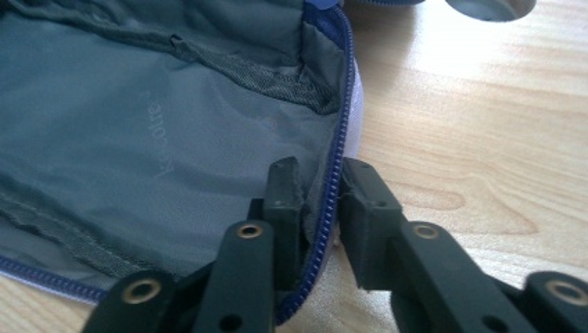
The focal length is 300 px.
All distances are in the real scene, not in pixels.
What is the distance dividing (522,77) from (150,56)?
0.18 metres

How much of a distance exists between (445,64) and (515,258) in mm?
92

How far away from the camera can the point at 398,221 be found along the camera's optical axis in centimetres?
6.9

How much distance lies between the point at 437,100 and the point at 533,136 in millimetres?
41

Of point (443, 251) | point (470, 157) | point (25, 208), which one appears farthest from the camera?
point (470, 157)

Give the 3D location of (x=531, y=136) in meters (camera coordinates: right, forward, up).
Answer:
(0.101, 0.126, 0.012)

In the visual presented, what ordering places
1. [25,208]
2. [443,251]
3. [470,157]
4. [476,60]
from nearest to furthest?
[443,251] → [25,208] → [470,157] → [476,60]

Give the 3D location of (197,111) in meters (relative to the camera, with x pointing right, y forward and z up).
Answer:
(-0.039, 0.123, 0.022)

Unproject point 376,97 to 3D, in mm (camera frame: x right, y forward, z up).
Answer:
(38, 140, 32)

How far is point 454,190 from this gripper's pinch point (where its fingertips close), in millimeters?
54

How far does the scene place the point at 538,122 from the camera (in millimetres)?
129

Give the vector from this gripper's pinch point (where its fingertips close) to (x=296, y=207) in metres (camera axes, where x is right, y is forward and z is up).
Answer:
(-0.008, -0.041, -0.003)

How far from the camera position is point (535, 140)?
0.410 ft

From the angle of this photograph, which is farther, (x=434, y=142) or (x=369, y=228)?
(x=434, y=142)

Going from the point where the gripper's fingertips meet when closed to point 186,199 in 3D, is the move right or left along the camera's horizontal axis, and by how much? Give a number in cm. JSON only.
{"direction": "left", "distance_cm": 4.4}

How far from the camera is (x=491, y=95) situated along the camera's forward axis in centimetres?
13.6

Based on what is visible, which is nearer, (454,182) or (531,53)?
(454,182)

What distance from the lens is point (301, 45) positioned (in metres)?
0.14

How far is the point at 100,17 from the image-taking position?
0.546 feet

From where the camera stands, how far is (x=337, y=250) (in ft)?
0.34

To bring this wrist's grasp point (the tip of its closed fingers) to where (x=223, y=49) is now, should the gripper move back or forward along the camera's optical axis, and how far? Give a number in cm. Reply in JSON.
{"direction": "forward", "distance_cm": 3.4}

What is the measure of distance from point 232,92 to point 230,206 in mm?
55

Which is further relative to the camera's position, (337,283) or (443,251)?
(337,283)

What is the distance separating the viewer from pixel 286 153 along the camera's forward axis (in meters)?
0.11

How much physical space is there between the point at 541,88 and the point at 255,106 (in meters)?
0.13

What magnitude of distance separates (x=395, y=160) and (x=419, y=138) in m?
0.02

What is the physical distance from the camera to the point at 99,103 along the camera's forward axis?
0.13m
